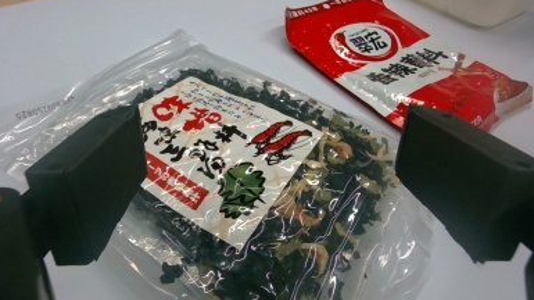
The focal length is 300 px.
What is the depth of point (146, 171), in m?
0.095
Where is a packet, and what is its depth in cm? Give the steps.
Position in the image: (372, 52)
Edges: (304, 7), (493, 124)
Size in pixels = √((493 − 304)² + (124 − 7)²) = 222 px
Real size ≈ 21.1 cm
Depth = focal length × real size / size in pixels = 300 × 21.1 / 222 = 28.5 cm
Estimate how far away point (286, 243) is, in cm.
15.0
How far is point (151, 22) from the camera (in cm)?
33.1
